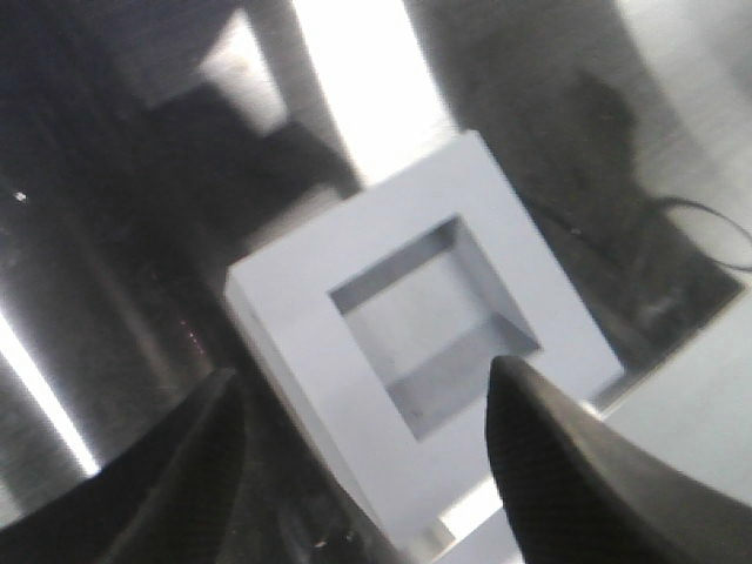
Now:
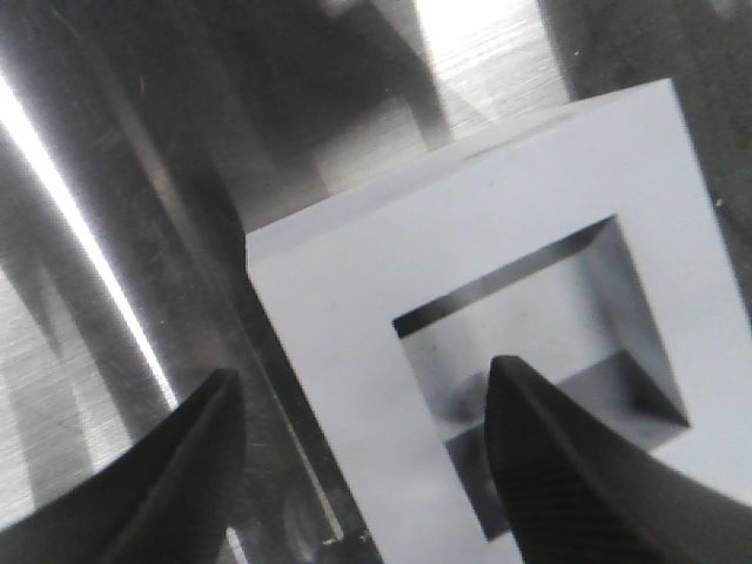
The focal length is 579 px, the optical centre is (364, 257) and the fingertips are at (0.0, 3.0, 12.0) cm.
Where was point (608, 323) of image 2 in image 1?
[479, 295]
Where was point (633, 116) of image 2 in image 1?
[458, 152]
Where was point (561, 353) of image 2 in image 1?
[452, 316]
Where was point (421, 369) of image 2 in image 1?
[359, 335]
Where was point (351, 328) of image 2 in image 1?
[300, 298]
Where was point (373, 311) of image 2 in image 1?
[311, 285]
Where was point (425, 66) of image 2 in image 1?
[341, 159]
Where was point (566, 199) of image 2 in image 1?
[425, 206]
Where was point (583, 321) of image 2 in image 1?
[461, 294]
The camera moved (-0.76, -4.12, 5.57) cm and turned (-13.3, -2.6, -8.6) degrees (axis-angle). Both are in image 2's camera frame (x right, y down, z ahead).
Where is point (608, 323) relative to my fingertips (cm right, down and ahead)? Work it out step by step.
Match in image 1: (479, 295)
Lens distortion: small
With the camera's turn undone = (479, 295) rotated by (13.3, 2.6, 8.6) degrees = (511, 179)
Shift in y = 179 - 323 = -144 px
Pixels from centre = 179 - 257 = -78 px
Depth = (focal length * move down - pixels from centre * move ahead) / shift = (579 * (-4.12) - (-78) * 5.57) / (-144) = (-2385.48 - (-434.46)) / (-144) = -1951.02 / (-144) = 13.5 cm
Right of the camera = (x - centre x) * depth / focal length = (608 - 364) * 13.5 / 579 = 5.7 cm
Down from the camera = (y - centre y) * depth / focal length = (323 - 257) * 13.5 / 579 = 1.5 cm
From the fingertips = (right, down, depth) - fingertips = (5.7, 1.5, 13.5) - (0.0, 3.0, 12.0) = (5.7, -1.5, 1.5) cm
Between the fingers? no
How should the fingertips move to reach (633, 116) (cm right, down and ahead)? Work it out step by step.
Match in image 1: (458, 152)
Lens distortion: small
With the camera's turn undone = (458, 152) rotated by (13.3, 2.6, 8.6) degrees = (519, 22)
Shift in x = 519 - 633 = -114 px
Pixels from centre = 519 - 364 = 155 px
Depth = (focal length * move right - pixels from centre * move ahead) / shift = (579 * (-0.76) - 155 * 5.57) / (-114) = (-440.04 - 863.35) / (-114) = -1303.39 / (-114) = 11.4 cm
Right of the camera = (x - centre x) * depth / focal length = (633 - 364) * 11.4 / 579 = 5.3 cm
Down from the camera = (y - centre y) * depth / focal length = (116 - 257) * 11.4 / 579 = -2.8 cm
From the fingertips = (right, down, depth) - fingertips = (5.3, -2.8, 11.4) - (0.0, 3.0, 12.0) = (5.3, -5.8, -0.6) cm
Between the fingers? no
